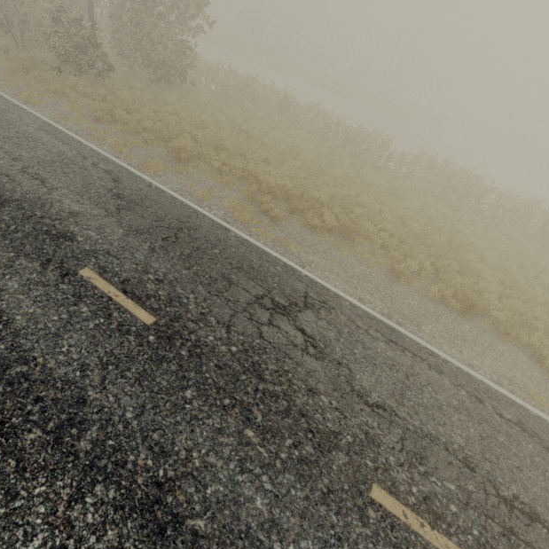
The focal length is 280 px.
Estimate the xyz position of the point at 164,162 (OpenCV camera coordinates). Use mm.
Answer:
(-3785, -3847, 9799)

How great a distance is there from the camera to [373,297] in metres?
7.52

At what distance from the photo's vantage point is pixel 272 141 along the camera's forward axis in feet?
48.8

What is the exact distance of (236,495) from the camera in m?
3.38

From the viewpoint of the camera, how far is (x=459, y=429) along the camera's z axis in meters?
4.93

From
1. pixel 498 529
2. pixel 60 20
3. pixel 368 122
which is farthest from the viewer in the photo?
pixel 368 122

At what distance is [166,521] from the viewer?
306 centimetres

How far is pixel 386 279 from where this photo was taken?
27.4ft

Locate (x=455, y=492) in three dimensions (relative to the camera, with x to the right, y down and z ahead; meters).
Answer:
(2.62, 3.16, 4.09)

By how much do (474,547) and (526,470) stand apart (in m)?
1.95

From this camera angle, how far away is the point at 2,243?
5164 millimetres

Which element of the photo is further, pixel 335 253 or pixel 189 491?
pixel 335 253

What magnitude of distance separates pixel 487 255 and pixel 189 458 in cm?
1256

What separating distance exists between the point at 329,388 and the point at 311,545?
2.03 m

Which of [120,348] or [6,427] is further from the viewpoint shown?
[120,348]

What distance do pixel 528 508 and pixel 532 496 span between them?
0.92ft

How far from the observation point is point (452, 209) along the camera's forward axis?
14.8 meters

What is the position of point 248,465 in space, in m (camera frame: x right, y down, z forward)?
(-0.33, 2.46, 3.64)

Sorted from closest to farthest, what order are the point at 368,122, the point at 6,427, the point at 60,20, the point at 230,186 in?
1. the point at 6,427
2. the point at 230,186
3. the point at 60,20
4. the point at 368,122

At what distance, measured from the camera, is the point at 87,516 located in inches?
116

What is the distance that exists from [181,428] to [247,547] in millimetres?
1485

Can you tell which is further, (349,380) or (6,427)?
(349,380)
